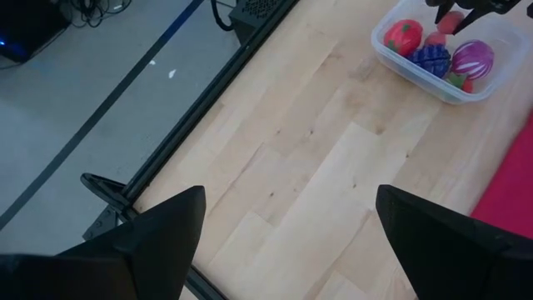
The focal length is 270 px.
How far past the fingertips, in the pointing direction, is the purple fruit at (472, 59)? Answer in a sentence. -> In the pointing direction, the distance still to close between the jaws and the purple fruit at (472, 59) is 27.8 cm.
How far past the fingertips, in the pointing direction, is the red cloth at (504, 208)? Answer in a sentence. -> In the pointing direction, the distance still to close between the jaws and the red cloth at (504, 208) is 19.1 cm.
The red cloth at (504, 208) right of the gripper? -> Yes
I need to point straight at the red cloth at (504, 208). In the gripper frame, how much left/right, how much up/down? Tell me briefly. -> Move 28.0 cm right and 12.2 cm down.
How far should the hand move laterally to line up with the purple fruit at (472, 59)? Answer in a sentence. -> The side offset from the fingertips to the purple fruit at (472, 59) works out to 25.9 cm right.
